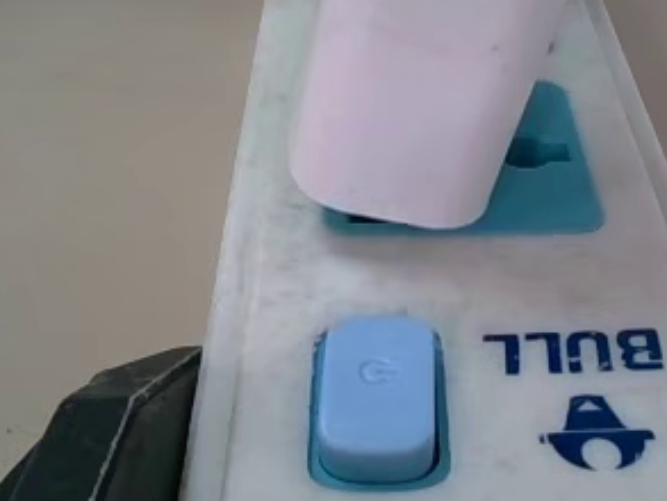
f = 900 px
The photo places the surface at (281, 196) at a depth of 10.8 centimeters.
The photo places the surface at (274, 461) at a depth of 7.9 centimeters.
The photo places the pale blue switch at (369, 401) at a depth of 8.0 centimeters.
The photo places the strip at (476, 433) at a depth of 8.1 centimeters.
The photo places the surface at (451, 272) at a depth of 9.7 centimeters.
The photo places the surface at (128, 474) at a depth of 7.0 centimeters.
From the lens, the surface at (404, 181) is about 9.3 centimeters away.
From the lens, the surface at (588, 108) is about 12.2 centimeters away.
